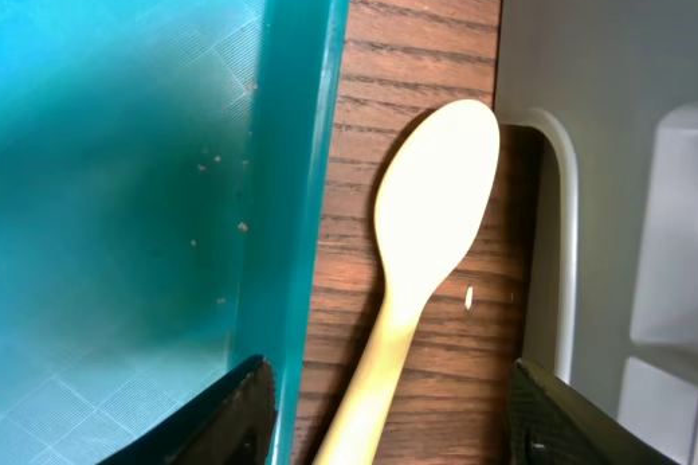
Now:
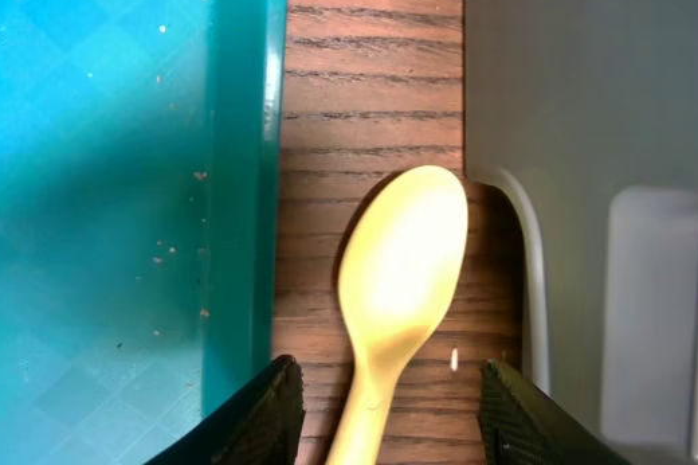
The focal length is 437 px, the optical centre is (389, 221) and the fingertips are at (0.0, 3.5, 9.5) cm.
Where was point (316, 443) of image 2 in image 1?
[338, 371]
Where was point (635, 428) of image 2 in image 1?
[662, 334]
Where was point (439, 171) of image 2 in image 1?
[477, 105]
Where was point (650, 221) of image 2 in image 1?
[690, 142]
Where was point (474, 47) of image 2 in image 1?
out of view
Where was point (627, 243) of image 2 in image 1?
[667, 164]
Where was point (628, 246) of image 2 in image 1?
[668, 166]
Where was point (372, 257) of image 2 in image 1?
[406, 188]
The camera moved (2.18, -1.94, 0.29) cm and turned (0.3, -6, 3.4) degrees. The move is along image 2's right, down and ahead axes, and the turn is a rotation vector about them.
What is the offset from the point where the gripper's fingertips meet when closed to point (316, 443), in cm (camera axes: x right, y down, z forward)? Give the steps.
In image 1: (338, 371)
Lens distortion: small
Corrected for the turn = (338, 371) rotated by (-0.3, 6, -3.4) degrees = (393, 374)
Disparity in x = 393 - 316 = 77 px
Pixels from centre = 393 - 389 = 4 px
Depth = (focal length · move right - pixels from centre · move ahead) / disparity = (437 · 2.18 - 4 · 0.29) / 77 = (952.66 - 1.16) / 77 = 951.5 / 77 = 12.4 cm
Right of the camera = (x - centre x) · depth / focal length = (316 - 389) · 12.4 / 437 = -2.1 cm
Down from the camera = (y - centre y) · depth / focal length = (443 - 221) · 12.4 / 437 = 6.3 cm
From the fingertips = (right, down, depth) - fingertips = (-2.1, 6.3, 12.4) - (0.0, 3.5, 9.5) = (-2.1, 2.8, 2.9) cm
Would closing now pinch that exact spot? no
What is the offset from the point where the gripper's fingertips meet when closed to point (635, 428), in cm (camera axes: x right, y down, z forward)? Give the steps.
In image 1: (662, 334)
Lens distortion: small
Corrected for the turn = (662, 334) rotated by (-0.3, 6, -3.4) degrees = (738, 326)
Disparity in x = 738 - 635 = 103 px
Pixels from centre = 738 - 389 = 349 px
Depth = (focal length · move right - pixels from centre · move ahead) / disparity = (437 · 2.18 - 349 · 0.29) / 103 = (952.66 - 101.21) / 103 = 851.45 / 103 = 8.3 cm
Right of the camera = (x - centre x) · depth / focal length = (635 - 389) · 8.3 / 437 = 4.7 cm
Down from the camera = (y - centre y) · depth / focal length = (428 - 221) · 8.3 / 437 = 3.9 cm
From the fingertips = (right, down, depth) - fingertips = (4.7, 3.9, 8.3) - (0.0, 3.5, 9.5) = (4.7, 0.4, -1.2) cm
Would closing now pinch that exact spot? maybe
